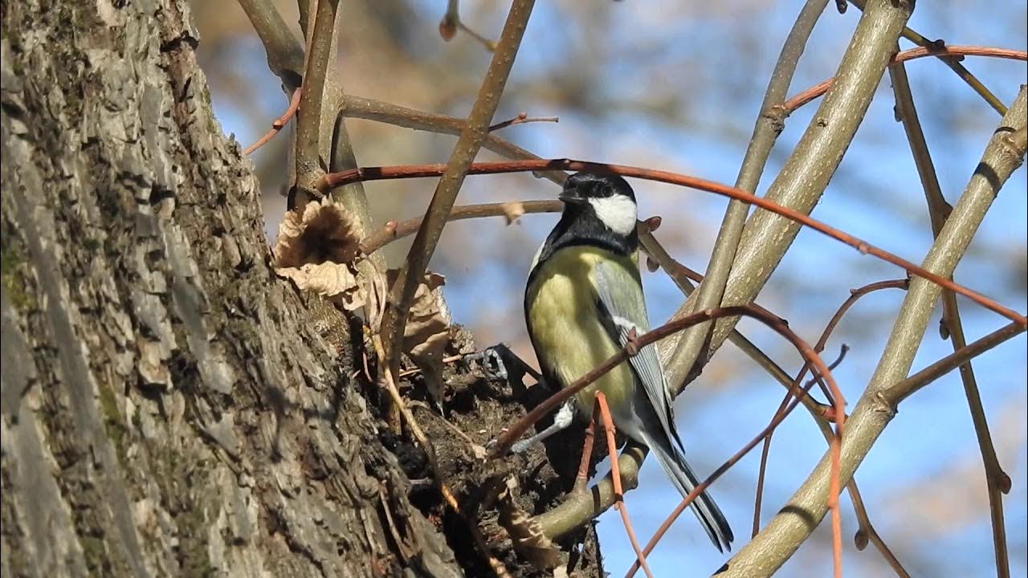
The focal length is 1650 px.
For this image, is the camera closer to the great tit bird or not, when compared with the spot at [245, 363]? no
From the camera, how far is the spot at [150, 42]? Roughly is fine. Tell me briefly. Along the camera's viewing axis, the spot at [150, 42] is 13 in out.
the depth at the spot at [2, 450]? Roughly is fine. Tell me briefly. The spot at [2, 450] has a depth from the camera of 12 in.
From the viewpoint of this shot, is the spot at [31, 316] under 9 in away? no
